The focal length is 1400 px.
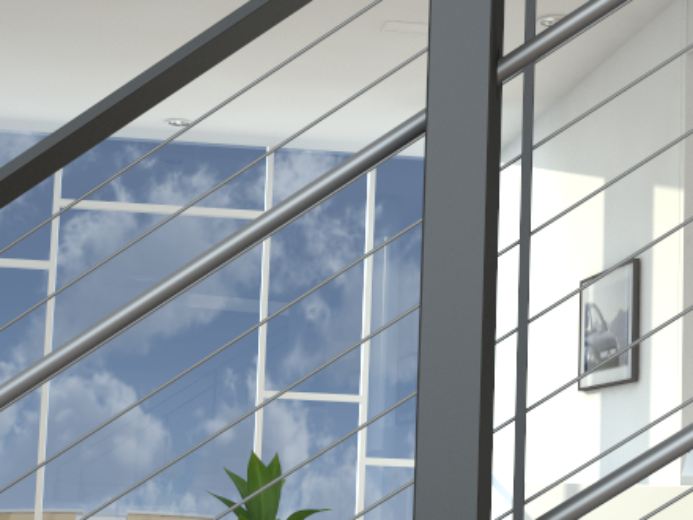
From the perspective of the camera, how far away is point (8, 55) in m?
5.40

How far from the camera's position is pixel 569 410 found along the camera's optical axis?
5402 millimetres

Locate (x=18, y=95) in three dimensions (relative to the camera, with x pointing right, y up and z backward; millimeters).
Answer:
(-1409, 705, -5963)

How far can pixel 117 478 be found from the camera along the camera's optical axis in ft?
21.1

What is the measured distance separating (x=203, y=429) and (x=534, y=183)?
6.26 ft

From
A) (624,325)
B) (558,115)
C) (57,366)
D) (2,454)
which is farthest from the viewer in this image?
(2,454)

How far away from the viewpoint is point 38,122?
21.0 ft

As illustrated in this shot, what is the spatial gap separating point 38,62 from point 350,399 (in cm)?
222

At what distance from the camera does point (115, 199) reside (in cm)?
663

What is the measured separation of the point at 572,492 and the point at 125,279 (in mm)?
2931

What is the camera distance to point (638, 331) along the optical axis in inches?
186

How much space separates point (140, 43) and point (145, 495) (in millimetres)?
2278

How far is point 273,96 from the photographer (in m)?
5.87

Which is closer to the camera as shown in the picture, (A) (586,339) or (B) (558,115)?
(A) (586,339)

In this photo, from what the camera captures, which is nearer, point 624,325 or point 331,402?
point 624,325

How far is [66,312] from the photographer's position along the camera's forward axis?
21.4ft

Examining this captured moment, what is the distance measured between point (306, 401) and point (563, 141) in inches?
71.1

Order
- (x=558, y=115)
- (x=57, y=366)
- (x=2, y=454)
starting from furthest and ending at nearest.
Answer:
(x=2, y=454)
(x=558, y=115)
(x=57, y=366)

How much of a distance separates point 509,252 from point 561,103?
0.89 m

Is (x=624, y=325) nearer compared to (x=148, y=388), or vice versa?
(x=624, y=325)

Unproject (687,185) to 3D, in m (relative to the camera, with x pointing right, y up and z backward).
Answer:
(1.06, 0.23, -4.43)

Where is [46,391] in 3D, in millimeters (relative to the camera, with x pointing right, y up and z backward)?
(-1397, -612, -6415)

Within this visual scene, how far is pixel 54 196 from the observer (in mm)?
6560
